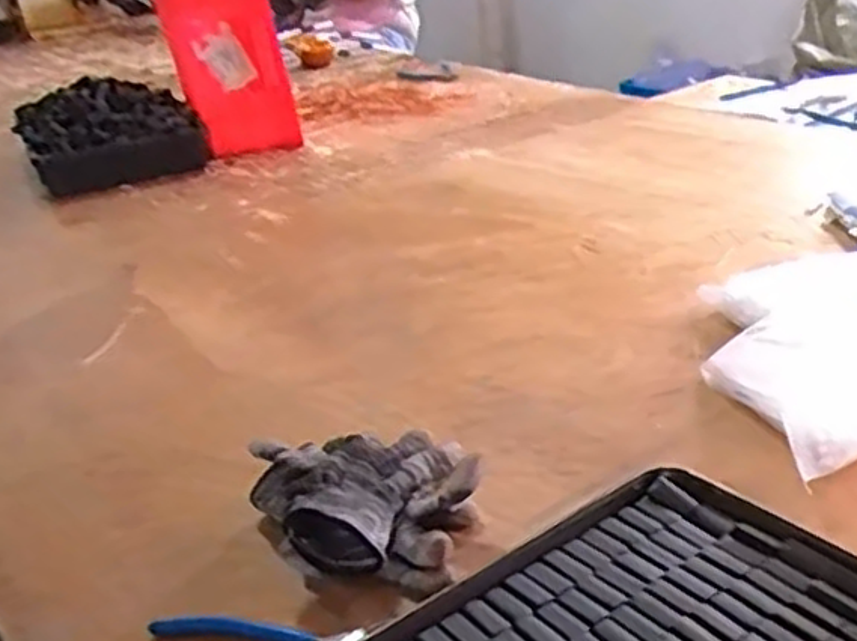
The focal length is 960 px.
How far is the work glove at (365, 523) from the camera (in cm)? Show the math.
Edges: (248, 494), (474, 492)
Actual size ≈ 14.8 cm
Size in the image = √((474 − 248)² + (494 − 492)²) = 226 px
Distance from the camera = focal length × actual size / size in the image = 960 × 14.8 / 226 = 62.9 cm
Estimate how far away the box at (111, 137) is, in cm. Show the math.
Edges: (24, 147), (195, 113)
Actual size ≈ 26.0 cm
Size in the image = √((195 − 24)² + (147 − 113)²) = 174 px
Distance from the camera = focal length × actual size / size in the image = 960 × 26.0 / 174 = 143.4 cm
